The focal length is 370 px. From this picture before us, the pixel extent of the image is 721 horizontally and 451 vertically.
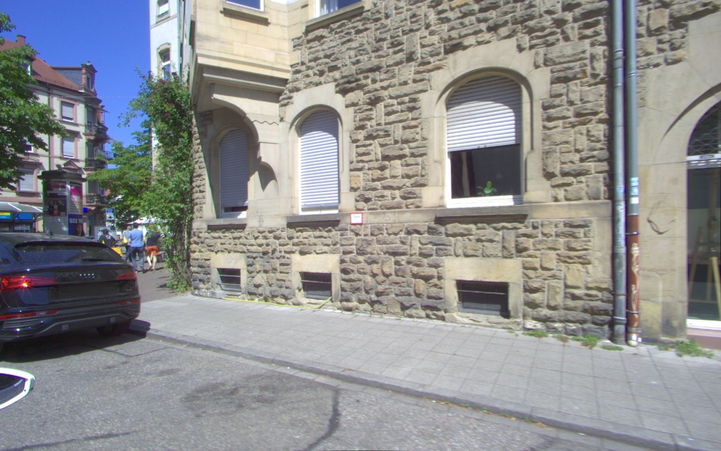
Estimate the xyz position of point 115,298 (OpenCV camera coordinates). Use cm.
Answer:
(-354, 91, 533)

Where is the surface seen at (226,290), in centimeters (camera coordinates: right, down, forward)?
(-316, 132, 867)

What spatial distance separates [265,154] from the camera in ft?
25.1

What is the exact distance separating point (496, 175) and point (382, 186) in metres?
7.03

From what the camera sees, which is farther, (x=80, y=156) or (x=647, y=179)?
(x=80, y=156)

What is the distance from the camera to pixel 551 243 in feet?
17.1

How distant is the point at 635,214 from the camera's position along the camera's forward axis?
185 inches

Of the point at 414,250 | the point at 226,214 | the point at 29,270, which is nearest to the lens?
the point at 29,270

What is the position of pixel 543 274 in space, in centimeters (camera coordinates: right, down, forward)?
(261, 58, 527)

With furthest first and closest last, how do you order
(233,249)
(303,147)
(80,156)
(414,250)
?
(80,156), (233,249), (303,147), (414,250)

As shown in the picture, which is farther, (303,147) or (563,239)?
(303,147)

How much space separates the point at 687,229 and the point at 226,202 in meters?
8.50

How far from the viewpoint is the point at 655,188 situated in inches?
186

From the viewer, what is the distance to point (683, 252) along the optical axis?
4600 mm

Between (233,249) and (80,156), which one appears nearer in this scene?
(233,249)

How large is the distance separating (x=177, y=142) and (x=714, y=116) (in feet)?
35.1

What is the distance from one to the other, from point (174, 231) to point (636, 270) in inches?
381

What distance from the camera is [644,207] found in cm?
475

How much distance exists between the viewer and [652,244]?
15.5ft

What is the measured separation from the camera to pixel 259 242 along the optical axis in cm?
798

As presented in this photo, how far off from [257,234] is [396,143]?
11.8ft

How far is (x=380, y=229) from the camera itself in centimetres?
654

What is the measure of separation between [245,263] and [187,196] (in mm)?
2558
